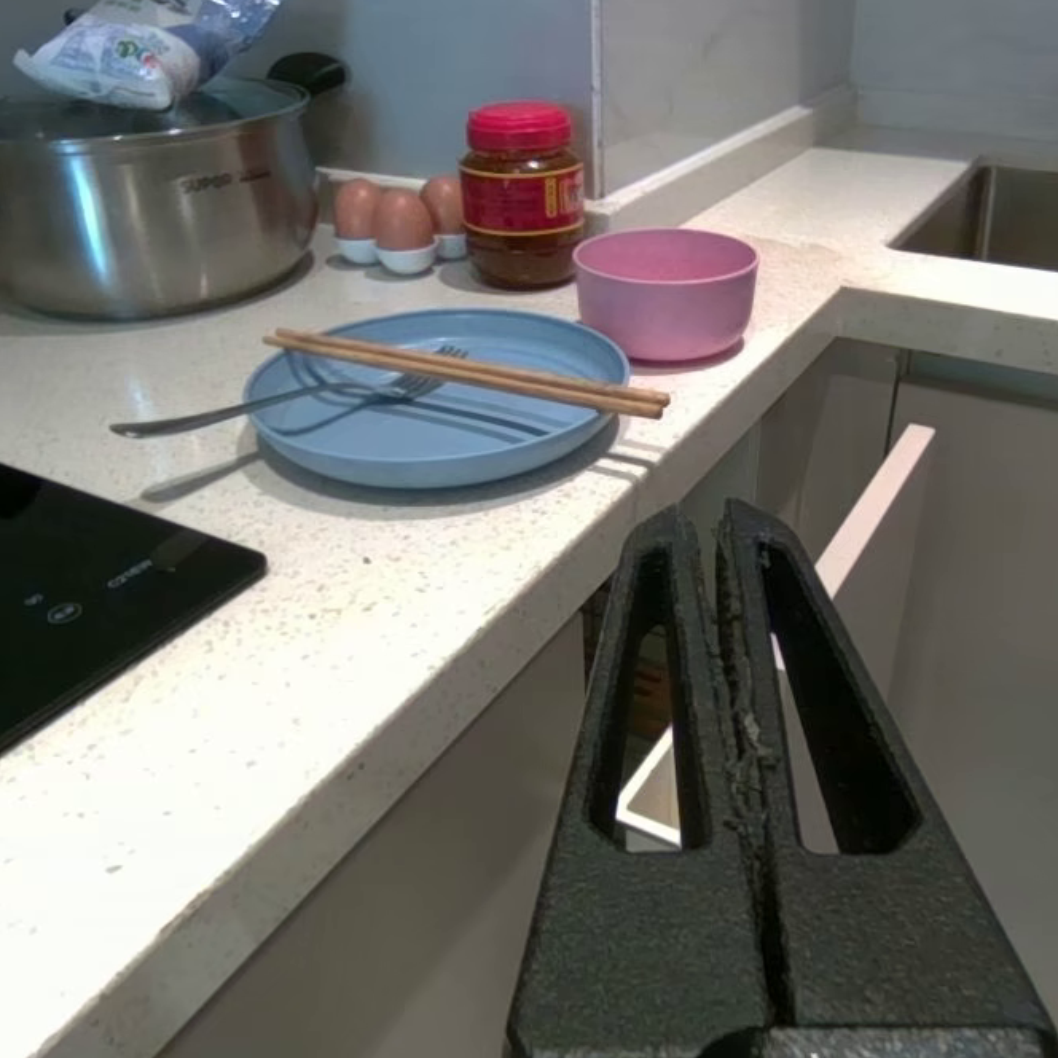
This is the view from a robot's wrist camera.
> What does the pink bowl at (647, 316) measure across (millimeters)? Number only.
104
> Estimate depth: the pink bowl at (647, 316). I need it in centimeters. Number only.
61
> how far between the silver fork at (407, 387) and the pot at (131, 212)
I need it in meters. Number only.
0.22
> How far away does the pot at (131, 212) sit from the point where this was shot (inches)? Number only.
25
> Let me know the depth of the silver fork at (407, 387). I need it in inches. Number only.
23
